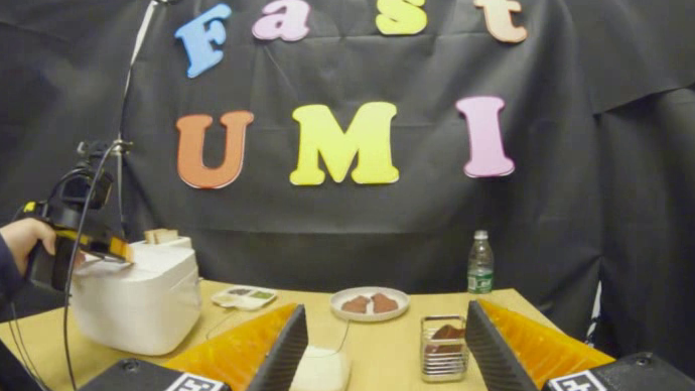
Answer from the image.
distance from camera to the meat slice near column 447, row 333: 0.445 m
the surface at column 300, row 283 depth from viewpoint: 1.048 m
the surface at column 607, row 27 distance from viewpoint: 0.686 m
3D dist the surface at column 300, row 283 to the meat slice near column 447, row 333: 0.687 m
